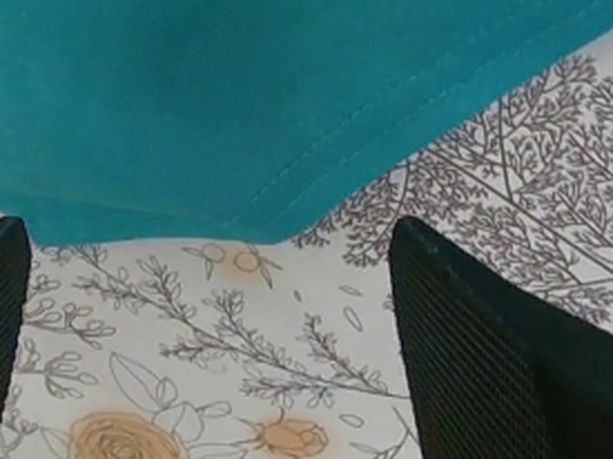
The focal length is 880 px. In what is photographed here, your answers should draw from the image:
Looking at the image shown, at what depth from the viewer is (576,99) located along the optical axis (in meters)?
0.198

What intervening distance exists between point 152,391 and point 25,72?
4.48 inches

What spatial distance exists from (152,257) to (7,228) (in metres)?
0.101

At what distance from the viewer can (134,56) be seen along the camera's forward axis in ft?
0.628

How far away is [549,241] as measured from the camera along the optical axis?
0.221 metres

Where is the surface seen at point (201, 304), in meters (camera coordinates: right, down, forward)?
(-0.029, 0.020, 0.245)

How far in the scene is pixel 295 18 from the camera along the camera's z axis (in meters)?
0.186

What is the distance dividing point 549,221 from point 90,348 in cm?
13.5

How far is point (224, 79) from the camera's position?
0.634 ft

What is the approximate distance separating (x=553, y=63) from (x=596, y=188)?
39mm

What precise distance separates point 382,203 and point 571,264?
0.160 ft

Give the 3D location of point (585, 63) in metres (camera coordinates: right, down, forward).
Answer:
(0.060, -0.036, 0.192)

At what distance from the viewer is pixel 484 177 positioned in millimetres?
212

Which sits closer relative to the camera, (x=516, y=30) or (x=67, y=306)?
(x=516, y=30)

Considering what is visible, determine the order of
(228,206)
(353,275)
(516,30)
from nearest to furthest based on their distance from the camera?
(516,30), (228,206), (353,275)

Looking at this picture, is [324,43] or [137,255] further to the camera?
[137,255]

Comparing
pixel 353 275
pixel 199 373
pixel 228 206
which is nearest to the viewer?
pixel 228 206

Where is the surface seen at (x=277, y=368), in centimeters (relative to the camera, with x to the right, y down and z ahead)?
(-0.9, 3.9, 25.7)

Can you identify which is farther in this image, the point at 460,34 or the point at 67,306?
the point at 67,306

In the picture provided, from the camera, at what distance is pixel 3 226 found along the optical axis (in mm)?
137

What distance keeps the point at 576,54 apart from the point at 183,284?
0.117 m

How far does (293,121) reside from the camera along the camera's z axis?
0.648 ft

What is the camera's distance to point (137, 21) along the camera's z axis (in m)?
0.187
